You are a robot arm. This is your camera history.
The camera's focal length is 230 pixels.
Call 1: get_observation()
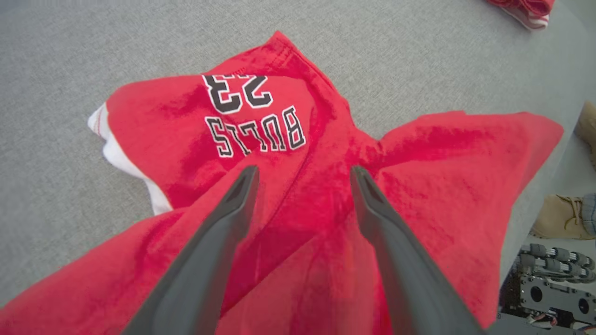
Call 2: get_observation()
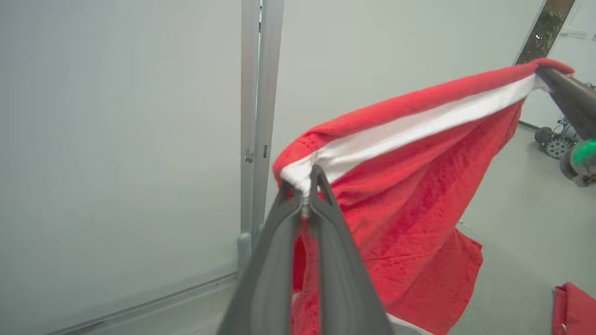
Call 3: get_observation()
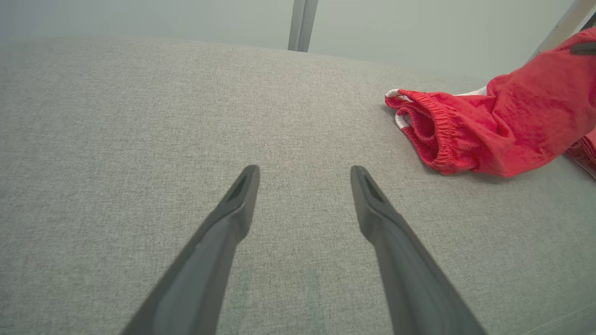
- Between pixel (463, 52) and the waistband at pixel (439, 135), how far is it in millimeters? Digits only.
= 887
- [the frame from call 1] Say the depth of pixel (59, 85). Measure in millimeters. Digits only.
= 154
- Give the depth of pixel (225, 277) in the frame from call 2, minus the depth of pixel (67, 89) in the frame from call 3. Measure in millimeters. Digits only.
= 426
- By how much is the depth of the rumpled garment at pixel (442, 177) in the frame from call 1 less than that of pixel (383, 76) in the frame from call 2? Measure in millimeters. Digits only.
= 431
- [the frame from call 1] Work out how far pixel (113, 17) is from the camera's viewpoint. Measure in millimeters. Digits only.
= 182
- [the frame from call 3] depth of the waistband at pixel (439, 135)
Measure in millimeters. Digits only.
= 231
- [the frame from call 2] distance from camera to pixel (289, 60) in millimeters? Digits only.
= 434
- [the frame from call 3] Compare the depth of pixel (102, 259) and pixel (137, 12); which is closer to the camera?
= pixel (102, 259)
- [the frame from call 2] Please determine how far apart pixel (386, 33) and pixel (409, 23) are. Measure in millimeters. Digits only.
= 68
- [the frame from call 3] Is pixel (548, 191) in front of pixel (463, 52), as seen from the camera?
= Yes
